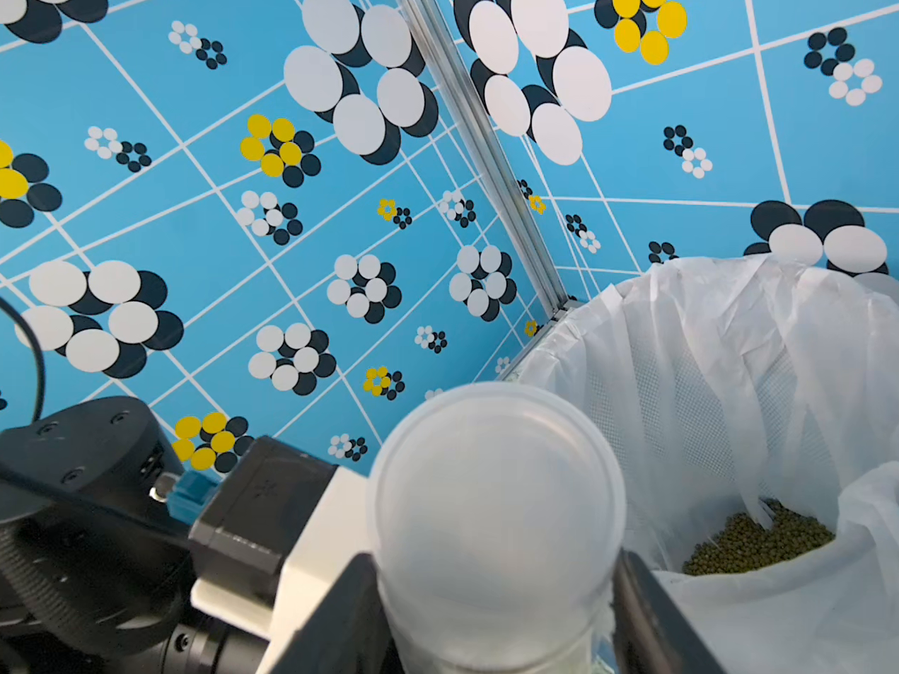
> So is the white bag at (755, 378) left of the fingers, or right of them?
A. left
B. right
B. right
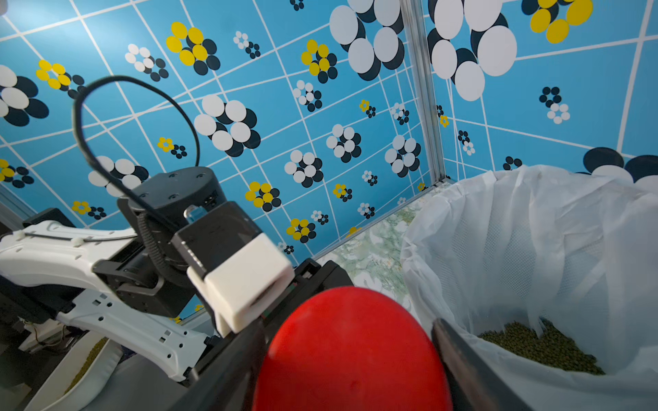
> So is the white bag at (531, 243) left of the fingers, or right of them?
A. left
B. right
B. right
